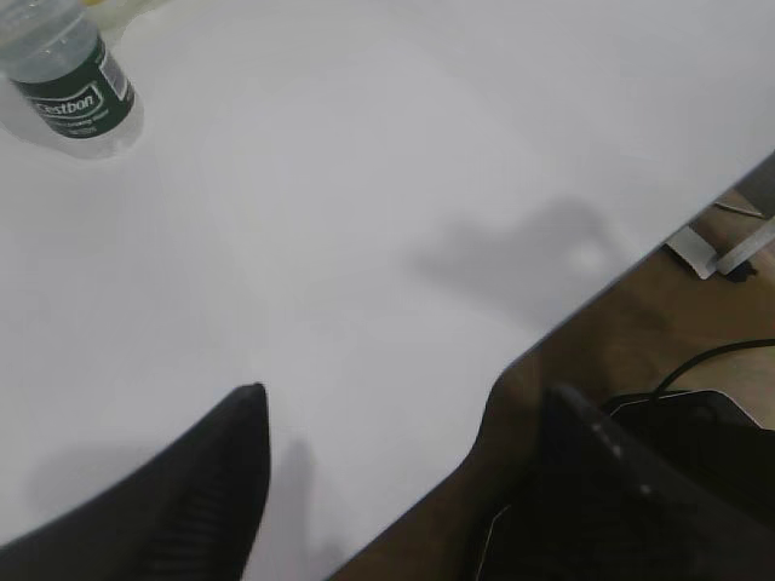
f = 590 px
Advance the TCP 10 centimetres along its approach direction: would it remain short of the bottle at (57, 61)? (Y/N)
Y
Give the horizontal offset in the image from the fingertips to the bottle at (57, 61). Answer in centimeters.
19.0 centimetres left
Where is the bottle at (57, 61) vertically relative to where my hand is pointing, in the wrist camera image in centimeters?
6.0 centimetres up
